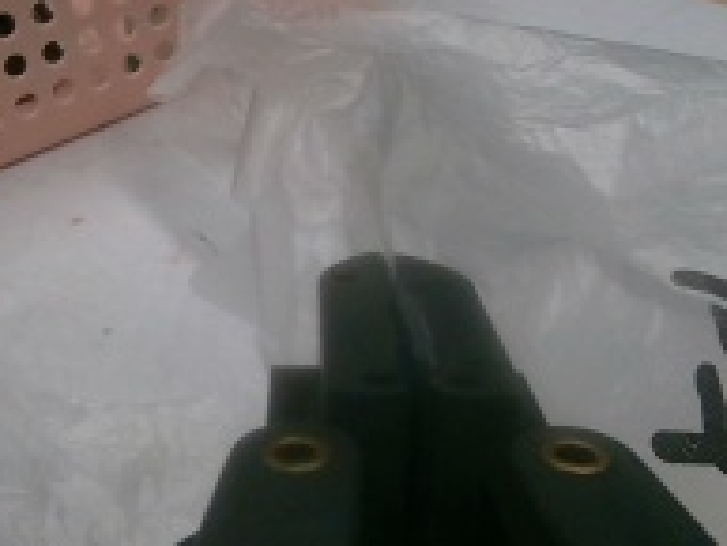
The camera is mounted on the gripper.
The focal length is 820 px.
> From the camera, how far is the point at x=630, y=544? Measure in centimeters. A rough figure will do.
6 centimeters or so.
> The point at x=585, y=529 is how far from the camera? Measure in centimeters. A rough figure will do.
Estimated at 6 centimeters.
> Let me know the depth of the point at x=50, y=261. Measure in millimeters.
Close to 263 millimeters.
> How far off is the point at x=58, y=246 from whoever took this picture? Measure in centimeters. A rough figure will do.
Roughly 27 centimeters from the viewpoint.
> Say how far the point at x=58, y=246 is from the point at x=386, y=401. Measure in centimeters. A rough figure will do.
Straight line: 22 centimeters.
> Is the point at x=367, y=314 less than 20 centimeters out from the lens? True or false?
true
